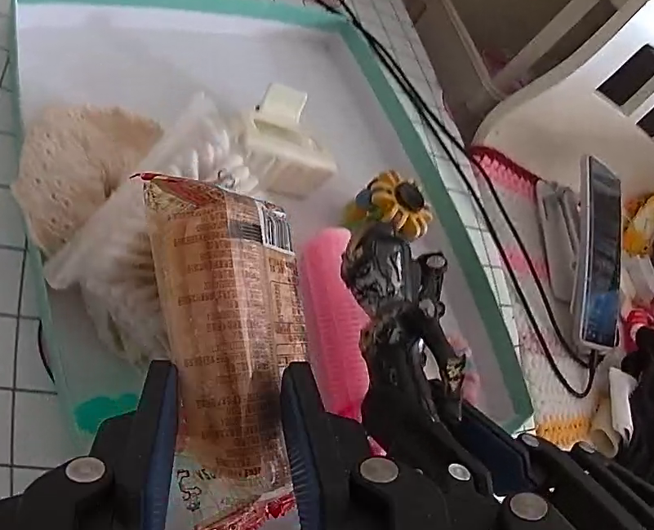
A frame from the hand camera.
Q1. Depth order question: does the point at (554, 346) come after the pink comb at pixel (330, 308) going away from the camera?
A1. Yes

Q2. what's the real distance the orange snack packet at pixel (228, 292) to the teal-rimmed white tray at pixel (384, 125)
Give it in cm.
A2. Roughly 23.4 cm

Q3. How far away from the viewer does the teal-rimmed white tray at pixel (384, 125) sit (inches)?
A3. Roughly 12.7 in

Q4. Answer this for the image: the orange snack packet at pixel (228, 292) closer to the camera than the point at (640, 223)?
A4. Yes

